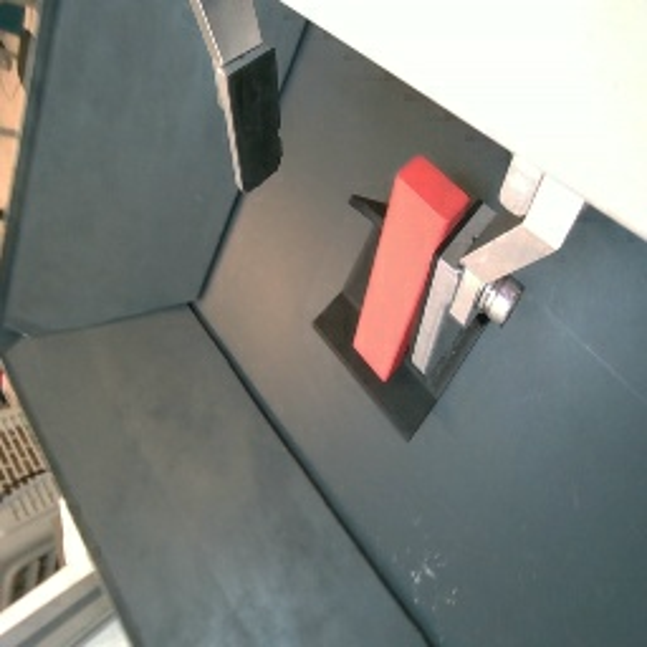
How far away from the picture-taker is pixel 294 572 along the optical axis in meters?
0.398

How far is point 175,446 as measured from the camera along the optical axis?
44.5cm

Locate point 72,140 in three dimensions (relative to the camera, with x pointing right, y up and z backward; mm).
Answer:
(-256, 144, -409)

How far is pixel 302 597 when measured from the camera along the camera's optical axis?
0.390 meters

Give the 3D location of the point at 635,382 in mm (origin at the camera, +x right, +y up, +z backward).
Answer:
(231, -32, -283)

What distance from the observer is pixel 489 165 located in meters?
0.320

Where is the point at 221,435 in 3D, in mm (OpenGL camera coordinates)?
(-108, -96, -448)

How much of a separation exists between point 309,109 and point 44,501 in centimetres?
97.9

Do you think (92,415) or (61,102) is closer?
(61,102)

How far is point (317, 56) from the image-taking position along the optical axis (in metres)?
0.389

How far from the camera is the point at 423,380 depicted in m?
0.356

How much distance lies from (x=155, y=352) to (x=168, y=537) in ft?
0.544

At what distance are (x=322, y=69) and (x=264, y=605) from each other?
0.402 meters

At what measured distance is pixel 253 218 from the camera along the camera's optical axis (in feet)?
1.469

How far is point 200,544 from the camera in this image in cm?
40.8

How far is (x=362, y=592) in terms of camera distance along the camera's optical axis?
390 mm

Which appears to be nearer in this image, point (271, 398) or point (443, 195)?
point (443, 195)

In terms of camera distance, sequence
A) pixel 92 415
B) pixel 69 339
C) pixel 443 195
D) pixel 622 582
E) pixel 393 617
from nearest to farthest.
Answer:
1. pixel 443 195
2. pixel 622 582
3. pixel 393 617
4. pixel 92 415
5. pixel 69 339

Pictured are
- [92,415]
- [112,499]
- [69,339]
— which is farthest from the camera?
[69,339]

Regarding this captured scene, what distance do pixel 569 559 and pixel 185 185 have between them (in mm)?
452

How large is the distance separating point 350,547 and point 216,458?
16.2 centimetres

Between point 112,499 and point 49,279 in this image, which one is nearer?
point 112,499

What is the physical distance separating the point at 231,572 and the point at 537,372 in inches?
12.59
